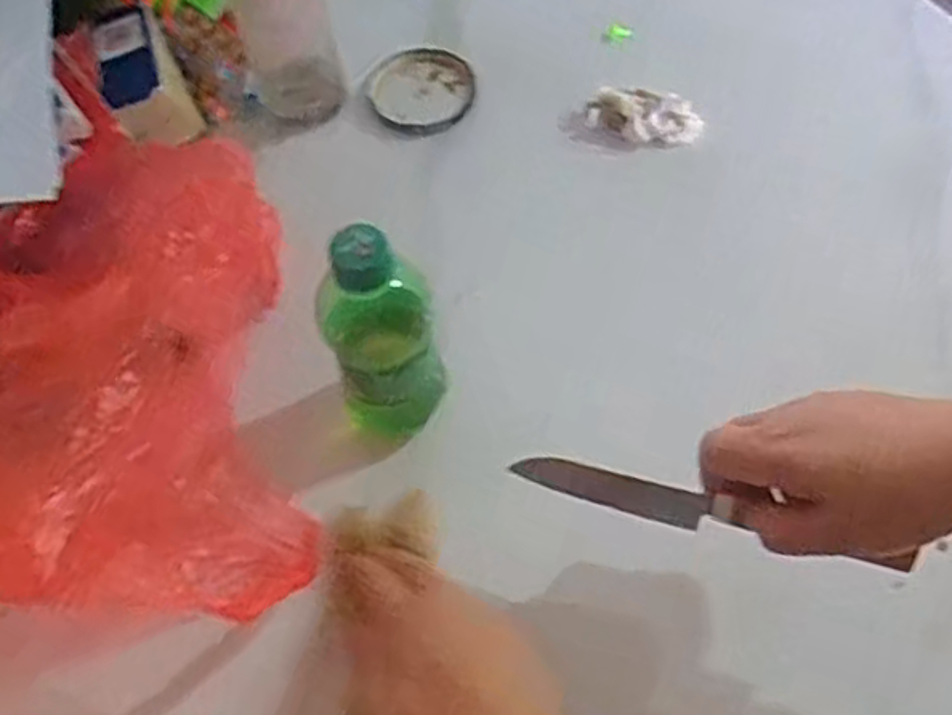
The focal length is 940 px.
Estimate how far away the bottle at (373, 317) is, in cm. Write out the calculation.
Endpoints: (342, 227), (419, 430)
True size ≈ 11.9 cm
Size in the image = √((419 − 342)² + (430 − 227)²) = 217 px
Distance = focal length × true size / size in the image = 940 × 11.9 / 217 = 51.5 cm
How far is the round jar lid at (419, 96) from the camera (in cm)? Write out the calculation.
Endpoints: (363, 89), (476, 90)
True size ≈ 8.8 cm
Size in the image = √((476 − 363)² + (90 − 89)²) = 113 px
Distance = focal length × true size / size in the image = 940 × 8.8 / 113 = 73.2 cm
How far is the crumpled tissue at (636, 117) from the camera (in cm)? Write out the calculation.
Endpoints: (583, 107), (704, 128)
True size ≈ 8.9 cm
Size in the image = √((704 − 583)² + (128 − 107)²) = 123 px
Distance = focal length × true size / size in the image = 940 × 8.9 / 123 = 68.0 cm
